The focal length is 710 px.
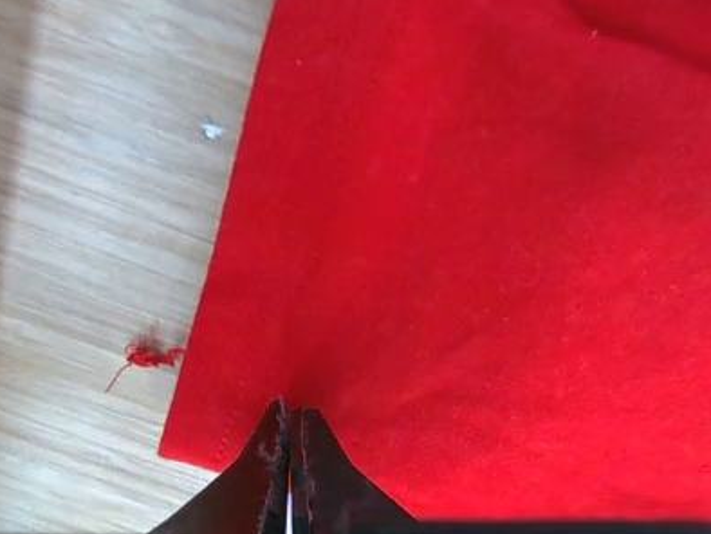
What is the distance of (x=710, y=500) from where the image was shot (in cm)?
16.2

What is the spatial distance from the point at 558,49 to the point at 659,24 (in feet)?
0.055

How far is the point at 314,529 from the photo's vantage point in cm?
8.2

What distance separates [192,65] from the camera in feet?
0.438

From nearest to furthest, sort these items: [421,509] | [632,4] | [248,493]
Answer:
[248,493] < [632,4] < [421,509]

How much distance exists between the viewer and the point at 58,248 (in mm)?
149

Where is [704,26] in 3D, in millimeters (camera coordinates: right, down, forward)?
(58, -40, 125)

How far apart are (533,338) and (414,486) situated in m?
0.045

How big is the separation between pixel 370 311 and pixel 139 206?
0.170 ft

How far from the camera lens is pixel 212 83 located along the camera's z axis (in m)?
0.135

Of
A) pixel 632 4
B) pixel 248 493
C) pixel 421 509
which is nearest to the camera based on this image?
pixel 248 493

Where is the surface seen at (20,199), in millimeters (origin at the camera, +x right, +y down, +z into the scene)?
(-70, -14, 145)

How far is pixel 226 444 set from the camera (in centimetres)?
15.9

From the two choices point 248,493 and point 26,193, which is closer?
point 248,493

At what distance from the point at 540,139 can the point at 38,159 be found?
0.098 metres

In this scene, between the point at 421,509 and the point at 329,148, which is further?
the point at 421,509

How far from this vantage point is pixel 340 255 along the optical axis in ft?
0.464

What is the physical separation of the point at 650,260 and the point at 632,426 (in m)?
0.039

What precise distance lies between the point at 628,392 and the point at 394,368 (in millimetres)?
50

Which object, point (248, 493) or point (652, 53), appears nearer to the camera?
point (248, 493)

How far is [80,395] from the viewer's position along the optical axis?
0.163m

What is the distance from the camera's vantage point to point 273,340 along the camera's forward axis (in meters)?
0.148

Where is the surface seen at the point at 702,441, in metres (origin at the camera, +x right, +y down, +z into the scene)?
(0.076, 0.038, 0.155)
